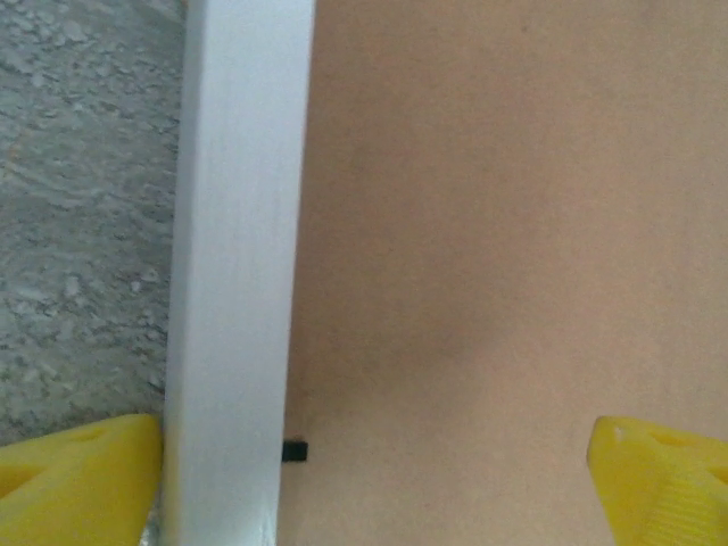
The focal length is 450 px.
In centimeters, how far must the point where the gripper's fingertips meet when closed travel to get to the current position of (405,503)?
5.2

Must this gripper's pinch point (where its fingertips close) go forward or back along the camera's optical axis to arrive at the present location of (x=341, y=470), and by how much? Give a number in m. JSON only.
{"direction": "forward", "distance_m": 0.027}

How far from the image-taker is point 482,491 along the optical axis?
0.147 metres

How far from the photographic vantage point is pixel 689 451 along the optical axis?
2.85 inches

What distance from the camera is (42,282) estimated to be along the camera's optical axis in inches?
3.27

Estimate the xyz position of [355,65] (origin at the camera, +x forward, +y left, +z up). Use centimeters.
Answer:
(11.1, 0.4, 5.2)

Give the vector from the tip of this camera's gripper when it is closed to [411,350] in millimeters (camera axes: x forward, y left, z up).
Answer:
(35, -11, 13)

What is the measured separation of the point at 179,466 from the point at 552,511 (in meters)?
0.142

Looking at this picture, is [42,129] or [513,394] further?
[513,394]

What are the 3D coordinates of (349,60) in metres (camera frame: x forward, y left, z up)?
(0.111, 0.005, 0.053)

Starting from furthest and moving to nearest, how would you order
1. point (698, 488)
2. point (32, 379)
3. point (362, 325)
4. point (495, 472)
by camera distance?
1. point (495, 472)
2. point (362, 325)
3. point (32, 379)
4. point (698, 488)

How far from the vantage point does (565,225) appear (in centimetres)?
15.3

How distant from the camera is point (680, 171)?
18.2cm

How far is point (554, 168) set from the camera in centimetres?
14.9

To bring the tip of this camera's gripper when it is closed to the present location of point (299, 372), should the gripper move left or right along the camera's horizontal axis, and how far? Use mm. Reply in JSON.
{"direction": "left", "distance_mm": 19}

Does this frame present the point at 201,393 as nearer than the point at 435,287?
Yes

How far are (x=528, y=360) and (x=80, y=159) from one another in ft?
0.451

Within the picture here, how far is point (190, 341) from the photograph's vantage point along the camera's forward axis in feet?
0.260

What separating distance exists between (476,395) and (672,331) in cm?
10.8

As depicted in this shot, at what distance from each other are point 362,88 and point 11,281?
0.086 meters

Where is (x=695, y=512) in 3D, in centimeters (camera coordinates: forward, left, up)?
(6.4, -4.7, -3.5)

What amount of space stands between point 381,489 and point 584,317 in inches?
3.71

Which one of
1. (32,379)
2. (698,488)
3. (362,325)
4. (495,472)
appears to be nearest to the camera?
(698,488)

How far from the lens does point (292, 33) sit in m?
0.080

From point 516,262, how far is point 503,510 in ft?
0.281

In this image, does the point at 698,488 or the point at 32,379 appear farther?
the point at 32,379

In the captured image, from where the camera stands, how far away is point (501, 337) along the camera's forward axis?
0.472 ft
